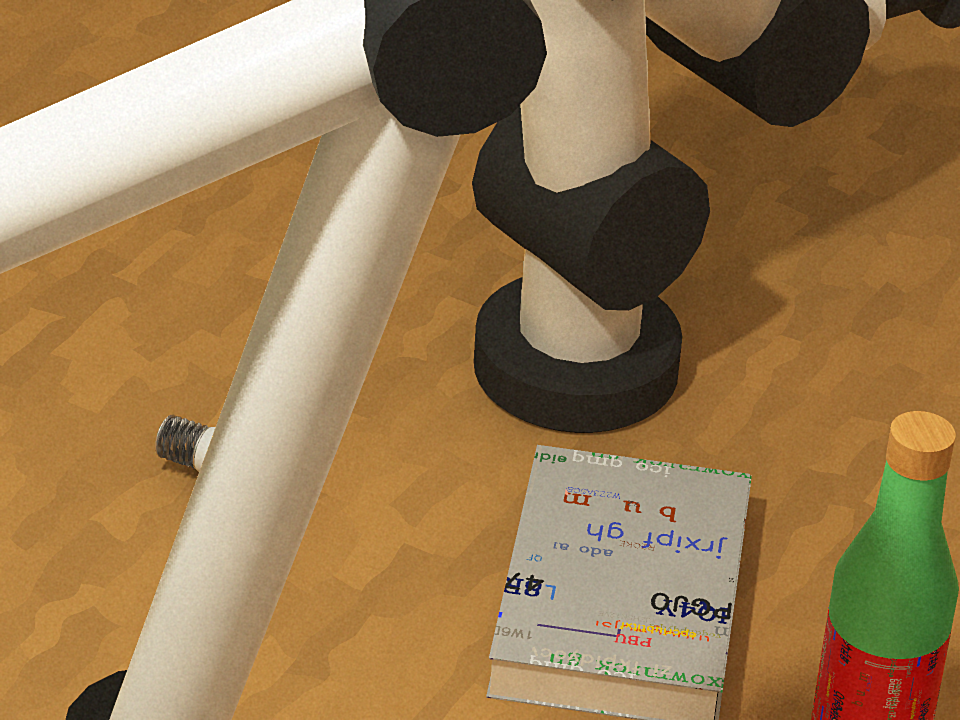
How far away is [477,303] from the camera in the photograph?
1.861 m

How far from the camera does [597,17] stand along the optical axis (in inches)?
63.20

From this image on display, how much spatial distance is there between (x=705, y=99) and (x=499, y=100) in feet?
3.091

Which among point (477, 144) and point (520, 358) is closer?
point (520, 358)

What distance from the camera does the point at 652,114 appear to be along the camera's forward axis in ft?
6.682

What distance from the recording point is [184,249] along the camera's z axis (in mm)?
1890

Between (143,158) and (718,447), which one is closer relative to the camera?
(143,158)

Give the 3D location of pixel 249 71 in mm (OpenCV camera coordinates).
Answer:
(-84, -106, 1120)

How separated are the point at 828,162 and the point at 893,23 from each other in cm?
18.8

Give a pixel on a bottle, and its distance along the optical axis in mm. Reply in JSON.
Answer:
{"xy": [894, 589], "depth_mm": 1441}

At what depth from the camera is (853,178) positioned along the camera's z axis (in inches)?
78.27

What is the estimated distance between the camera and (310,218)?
1.170 metres

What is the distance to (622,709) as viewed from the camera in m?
1.583

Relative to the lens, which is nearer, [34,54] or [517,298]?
[517,298]

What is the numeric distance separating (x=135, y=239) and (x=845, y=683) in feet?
2.018

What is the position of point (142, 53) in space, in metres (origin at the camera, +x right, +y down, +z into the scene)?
(-0.228, -0.207, 2.066)

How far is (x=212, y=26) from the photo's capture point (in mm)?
2097

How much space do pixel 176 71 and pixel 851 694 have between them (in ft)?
1.748
